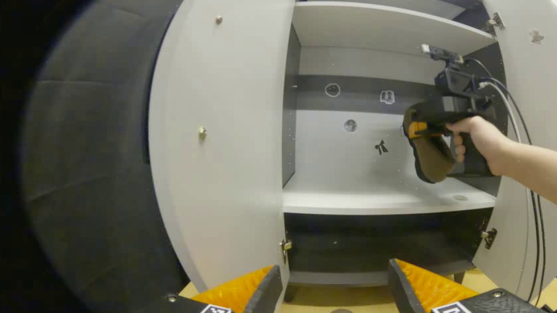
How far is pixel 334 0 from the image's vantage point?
0.447 m

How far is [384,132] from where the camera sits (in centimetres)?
52.0

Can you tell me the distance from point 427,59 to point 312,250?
2.363ft

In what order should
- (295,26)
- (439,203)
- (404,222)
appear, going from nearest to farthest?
(439,203), (295,26), (404,222)

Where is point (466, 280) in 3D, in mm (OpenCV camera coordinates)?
(511, 429, 321)

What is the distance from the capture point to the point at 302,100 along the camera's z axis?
54.5 centimetres

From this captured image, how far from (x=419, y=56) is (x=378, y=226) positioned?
24.42 inches

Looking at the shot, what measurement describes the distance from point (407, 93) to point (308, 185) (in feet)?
1.322

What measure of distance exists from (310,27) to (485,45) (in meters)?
0.458

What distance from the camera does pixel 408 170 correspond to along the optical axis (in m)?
0.525

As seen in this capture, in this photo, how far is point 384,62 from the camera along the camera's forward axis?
487 mm

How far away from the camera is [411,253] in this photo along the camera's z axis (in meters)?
0.404

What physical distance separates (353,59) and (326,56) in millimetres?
76

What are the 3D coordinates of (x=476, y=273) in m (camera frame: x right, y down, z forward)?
(0.573, 0.425, 0.328)

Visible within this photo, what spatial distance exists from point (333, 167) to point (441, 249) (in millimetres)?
407

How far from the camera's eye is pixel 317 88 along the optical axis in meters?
0.532

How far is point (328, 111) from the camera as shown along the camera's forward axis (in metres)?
0.537

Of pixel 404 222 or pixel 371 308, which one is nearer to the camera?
pixel 371 308

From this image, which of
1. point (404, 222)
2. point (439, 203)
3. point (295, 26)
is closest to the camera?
point (439, 203)

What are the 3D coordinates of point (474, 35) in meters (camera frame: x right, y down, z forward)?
(0.416, -0.335, 0.242)

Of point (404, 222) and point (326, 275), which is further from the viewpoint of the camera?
point (404, 222)

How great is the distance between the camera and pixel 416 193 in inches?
14.78
